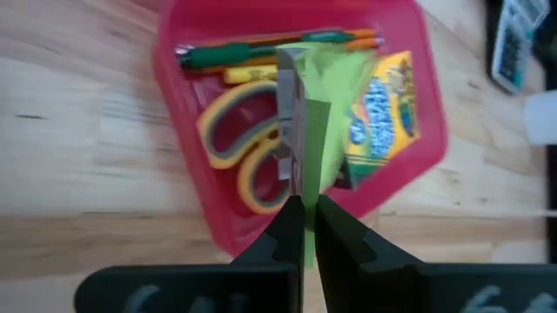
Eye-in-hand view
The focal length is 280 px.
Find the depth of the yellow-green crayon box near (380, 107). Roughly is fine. 19 cm.
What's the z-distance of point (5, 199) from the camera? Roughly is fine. 11 cm.
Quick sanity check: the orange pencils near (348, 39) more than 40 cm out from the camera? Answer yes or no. No.
